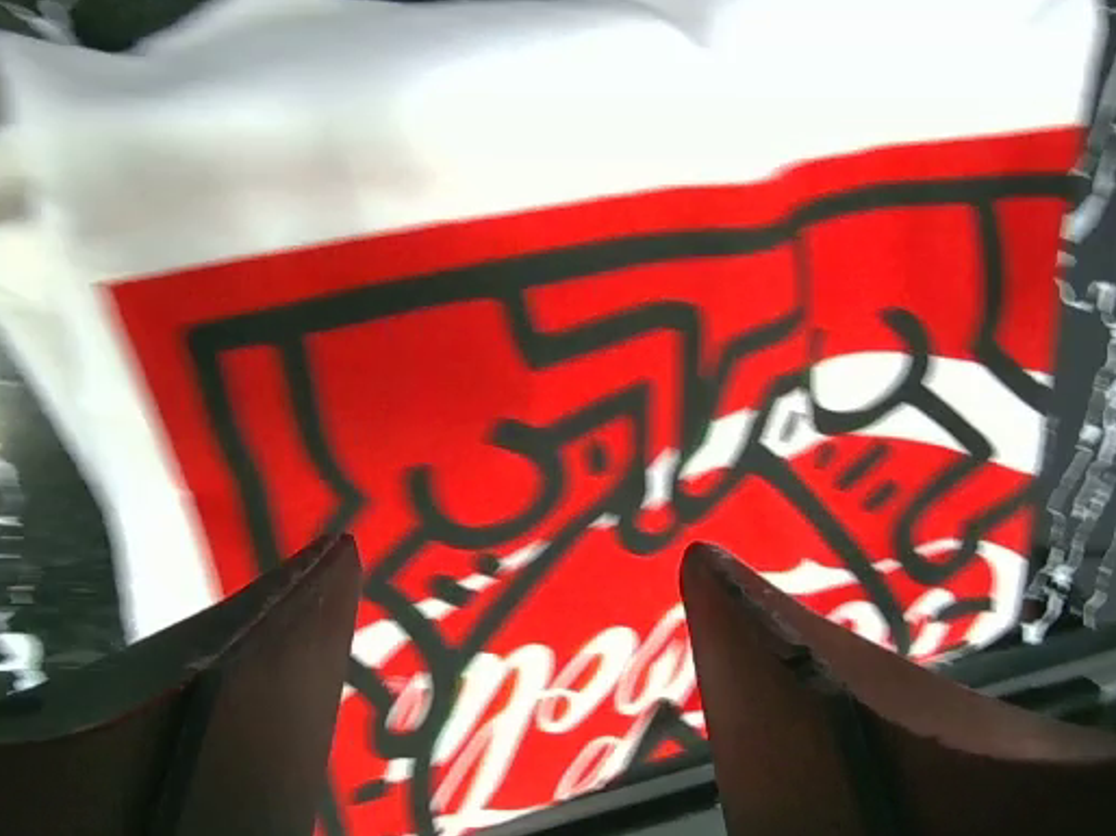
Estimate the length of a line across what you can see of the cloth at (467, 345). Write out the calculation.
Actual span ≈ 25.8 cm
Edges: (93, 486), (1084, 115)
Span in pixels = √((1084 - 93)² + (486 - 115)²) = 1058 px
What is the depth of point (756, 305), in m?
0.210
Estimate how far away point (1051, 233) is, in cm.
22.3
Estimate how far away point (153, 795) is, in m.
0.072
